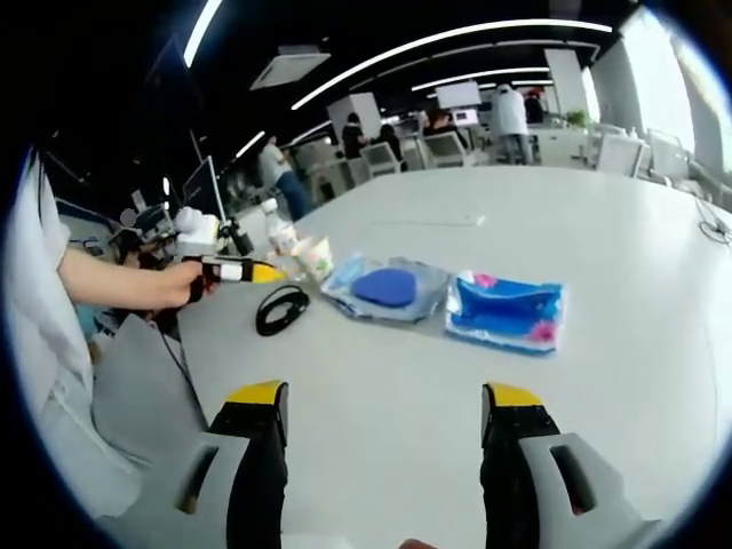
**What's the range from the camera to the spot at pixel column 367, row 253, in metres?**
0.500 meters

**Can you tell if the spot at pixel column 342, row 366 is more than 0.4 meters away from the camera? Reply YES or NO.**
NO

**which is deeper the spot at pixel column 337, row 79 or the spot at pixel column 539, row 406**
the spot at pixel column 337, row 79

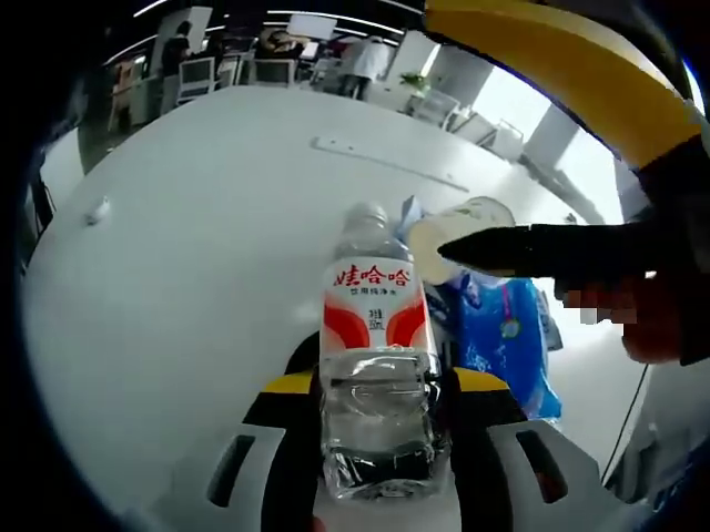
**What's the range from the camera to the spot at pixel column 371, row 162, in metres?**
0.345 meters

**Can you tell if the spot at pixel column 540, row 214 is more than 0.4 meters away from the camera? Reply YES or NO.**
YES

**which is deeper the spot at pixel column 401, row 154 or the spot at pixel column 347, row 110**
the spot at pixel column 347, row 110

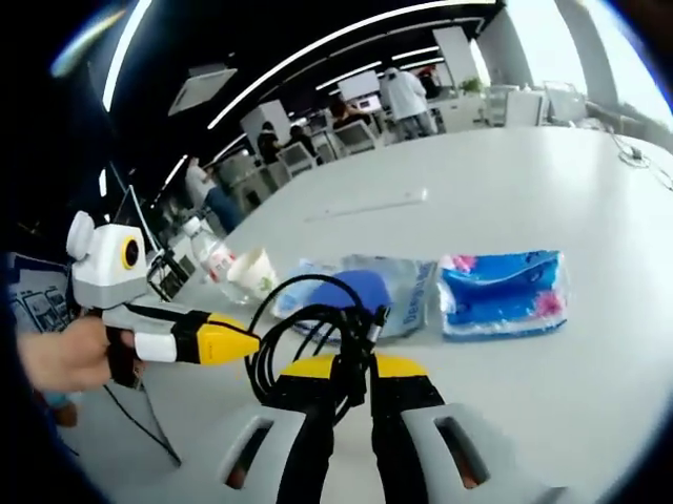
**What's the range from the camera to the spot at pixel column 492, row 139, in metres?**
0.563 meters

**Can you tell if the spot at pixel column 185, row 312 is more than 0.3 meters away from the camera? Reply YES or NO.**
NO

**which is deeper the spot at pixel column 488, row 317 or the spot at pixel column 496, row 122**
the spot at pixel column 496, row 122

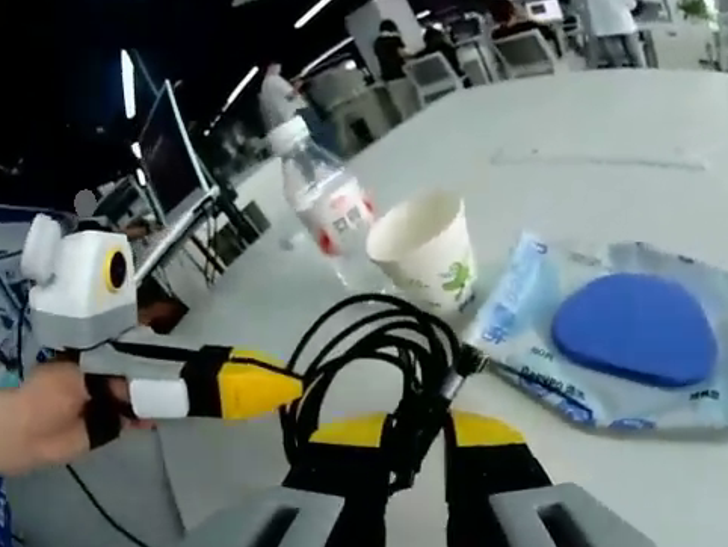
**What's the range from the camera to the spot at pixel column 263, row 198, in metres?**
1.929 meters

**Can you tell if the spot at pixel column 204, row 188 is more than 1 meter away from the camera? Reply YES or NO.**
NO

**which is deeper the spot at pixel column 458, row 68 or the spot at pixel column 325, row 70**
the spot at pixel column 325, row 70

